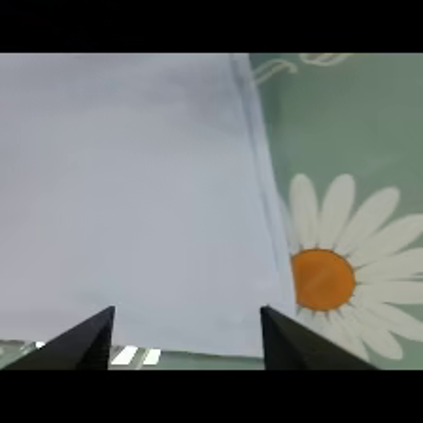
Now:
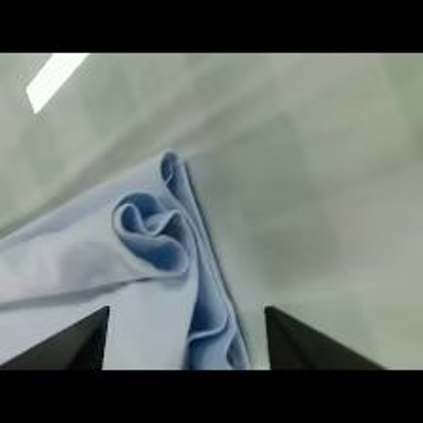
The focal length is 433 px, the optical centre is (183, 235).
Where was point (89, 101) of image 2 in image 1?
out of view
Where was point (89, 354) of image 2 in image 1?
on the gripper
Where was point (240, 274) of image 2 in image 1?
out of view
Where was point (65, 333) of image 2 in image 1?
on the gripper
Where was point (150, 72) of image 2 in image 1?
out of view
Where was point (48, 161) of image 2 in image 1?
out of view
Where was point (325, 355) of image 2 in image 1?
on the gripper
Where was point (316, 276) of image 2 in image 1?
out of view
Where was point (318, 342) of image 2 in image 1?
on the gripper
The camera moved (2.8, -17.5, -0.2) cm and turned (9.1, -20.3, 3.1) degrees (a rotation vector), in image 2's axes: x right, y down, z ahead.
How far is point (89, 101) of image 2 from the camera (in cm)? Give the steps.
Same point in image 1: out of view, so can't triangulate
Estimated depth ≈ 25.4 cm
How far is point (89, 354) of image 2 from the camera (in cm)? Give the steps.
Same point in image 1: it moves with the camera, so can't triangulate
Estimated depth ≈ 16.5 cm
